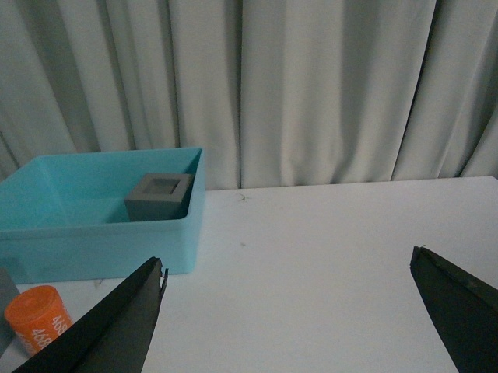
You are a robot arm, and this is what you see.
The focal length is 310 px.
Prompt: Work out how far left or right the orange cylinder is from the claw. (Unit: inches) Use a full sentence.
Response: The left-right offset of the orange cylinder with respect to the end effector is 8.5 in to the left.

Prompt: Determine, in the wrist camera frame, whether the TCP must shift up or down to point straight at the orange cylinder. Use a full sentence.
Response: In my own camera frame, to point at the orange cylinder I have to go down.

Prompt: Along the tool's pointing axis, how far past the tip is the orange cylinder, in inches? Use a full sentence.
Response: Moving straight along its axis, the tool tip reaches the level of the orange cylinder after 4.7 in.

